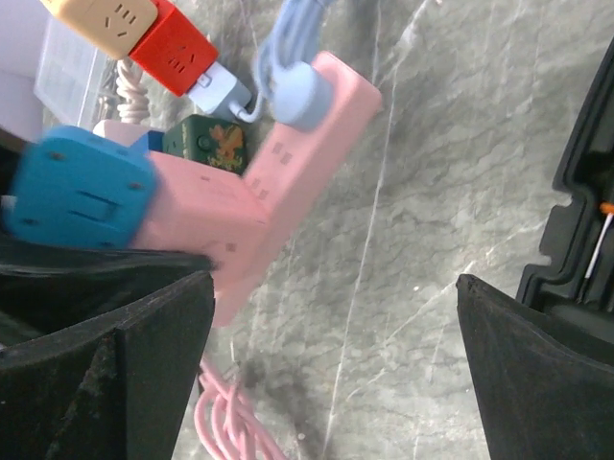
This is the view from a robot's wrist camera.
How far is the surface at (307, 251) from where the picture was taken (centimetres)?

35.7 cm.

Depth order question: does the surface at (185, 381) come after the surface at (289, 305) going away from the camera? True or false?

False.

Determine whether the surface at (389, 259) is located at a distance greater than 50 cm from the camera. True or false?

False.

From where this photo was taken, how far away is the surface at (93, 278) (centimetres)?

19.7 cm.

